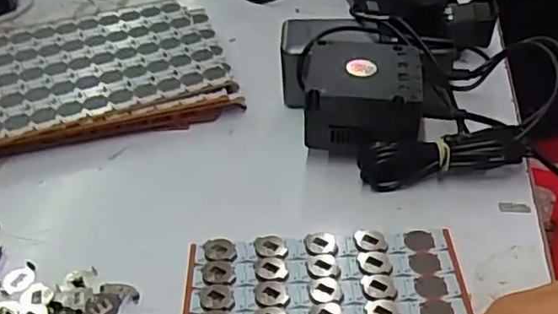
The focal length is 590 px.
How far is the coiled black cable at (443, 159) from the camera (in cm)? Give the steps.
Opposite edges: (359, 170), (527, 146)
Actual span: about 11.4 cm
Apparent span = sqrt((527 - 359)^2 + (170 - 146)^2) = 170 px
Distance from the camera = focal length * actual span / apparent span = 590 * 11.4 / 170 = 39.6 cm
